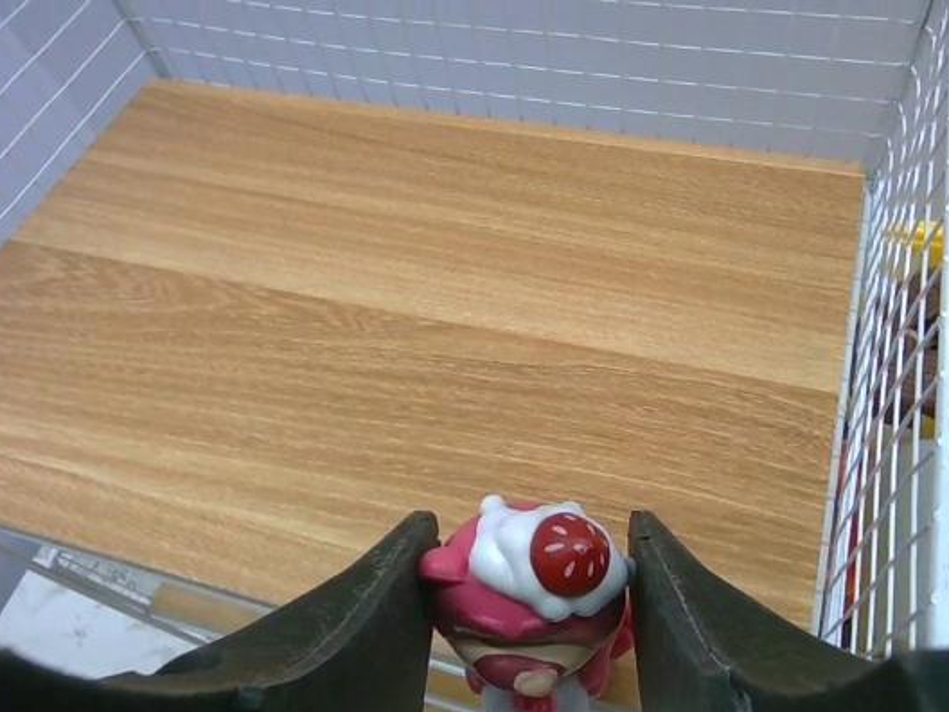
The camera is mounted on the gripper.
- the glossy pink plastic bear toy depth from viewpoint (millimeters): 124
